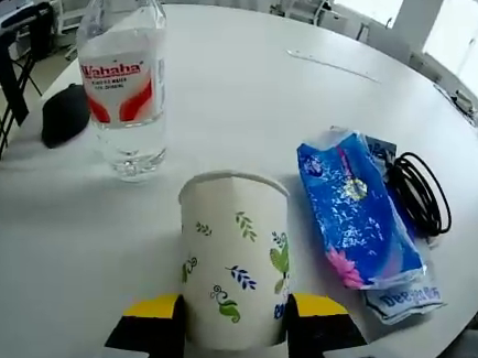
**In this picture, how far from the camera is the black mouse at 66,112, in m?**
0.183

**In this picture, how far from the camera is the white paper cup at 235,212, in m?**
0.100

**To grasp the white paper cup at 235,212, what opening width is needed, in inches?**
1.9

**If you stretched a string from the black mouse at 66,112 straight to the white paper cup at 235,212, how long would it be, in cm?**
21.5

